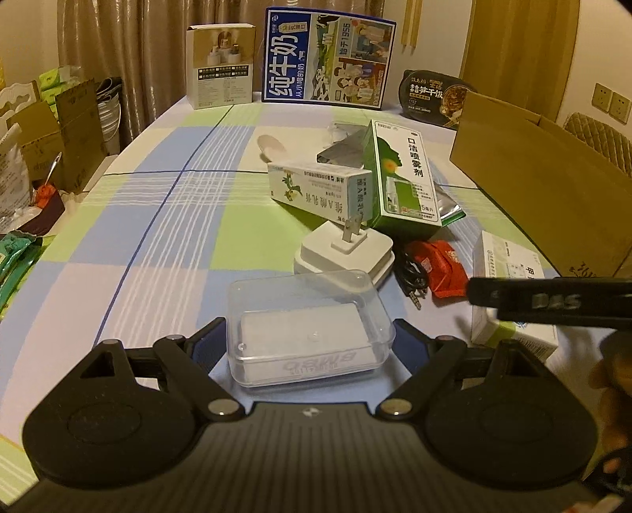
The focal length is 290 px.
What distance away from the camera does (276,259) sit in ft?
0.77

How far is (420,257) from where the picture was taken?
233mm

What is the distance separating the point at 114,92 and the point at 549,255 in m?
1.64

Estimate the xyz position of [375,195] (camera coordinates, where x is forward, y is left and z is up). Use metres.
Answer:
(0.231, -0.052, 0.045)

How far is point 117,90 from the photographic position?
1066 millimetres

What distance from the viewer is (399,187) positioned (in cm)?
22.9

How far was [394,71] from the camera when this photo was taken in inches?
42.89

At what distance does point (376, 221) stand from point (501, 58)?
85.5cm

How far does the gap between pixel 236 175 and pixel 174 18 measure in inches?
54.62

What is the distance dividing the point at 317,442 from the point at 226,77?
640mm

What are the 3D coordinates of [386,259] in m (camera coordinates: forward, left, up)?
(0.213, -0.056, -0.006)

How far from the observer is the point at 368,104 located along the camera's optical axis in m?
0.61

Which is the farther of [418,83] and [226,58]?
[418,83]

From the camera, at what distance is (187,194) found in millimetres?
300

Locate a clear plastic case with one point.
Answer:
(308, 326)

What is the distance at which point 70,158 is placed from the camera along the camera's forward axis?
76.0 centimetres

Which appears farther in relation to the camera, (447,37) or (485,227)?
(447,37)

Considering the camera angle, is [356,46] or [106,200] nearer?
[106,200]
